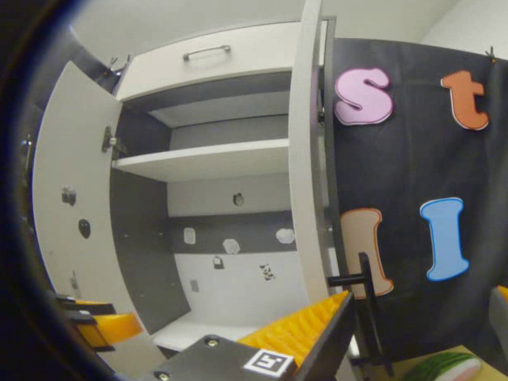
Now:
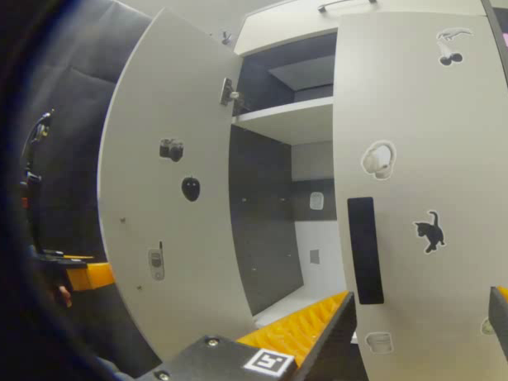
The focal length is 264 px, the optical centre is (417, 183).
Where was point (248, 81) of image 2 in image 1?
[125, 126]
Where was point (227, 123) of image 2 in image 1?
[107, 167]
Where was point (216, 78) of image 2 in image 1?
[99, 126]
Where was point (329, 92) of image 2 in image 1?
[200, 130]
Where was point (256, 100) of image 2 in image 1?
[133, 143]
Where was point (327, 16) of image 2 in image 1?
[189, 65]
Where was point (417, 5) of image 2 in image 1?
[263, 55]
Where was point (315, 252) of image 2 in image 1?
[195, 282]
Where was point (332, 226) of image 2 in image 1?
[206, 258]
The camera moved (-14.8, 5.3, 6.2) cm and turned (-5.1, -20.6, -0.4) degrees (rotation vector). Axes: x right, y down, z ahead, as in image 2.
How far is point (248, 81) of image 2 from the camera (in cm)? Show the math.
Match in image 1: (125, 126)
Lens distortion: too large to triangulate
Estimated depth: about 42.6 cm
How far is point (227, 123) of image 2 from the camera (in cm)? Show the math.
Match in image 1: (107, 167)
Lens distortion: too large to triangulate
Estimated depth: about 37.4 cm
